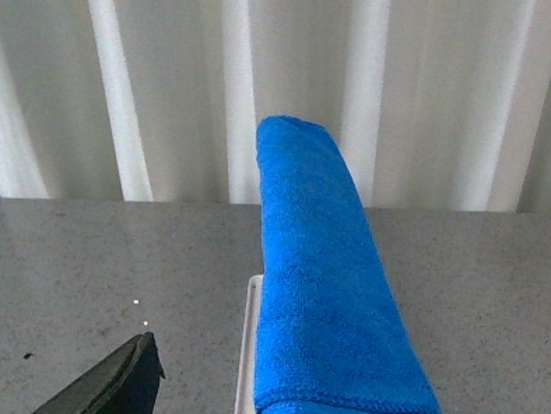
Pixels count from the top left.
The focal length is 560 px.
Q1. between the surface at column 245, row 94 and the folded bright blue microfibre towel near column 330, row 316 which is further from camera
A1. the surface at column 245, row 94

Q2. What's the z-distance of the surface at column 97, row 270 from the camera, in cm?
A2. 61.0 cm

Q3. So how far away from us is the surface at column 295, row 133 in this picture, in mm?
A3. 510 mm

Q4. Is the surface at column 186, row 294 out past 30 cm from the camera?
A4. yes

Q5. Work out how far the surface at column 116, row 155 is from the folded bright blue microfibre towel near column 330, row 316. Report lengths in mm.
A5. 485 mm

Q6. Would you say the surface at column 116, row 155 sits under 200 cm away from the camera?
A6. yes

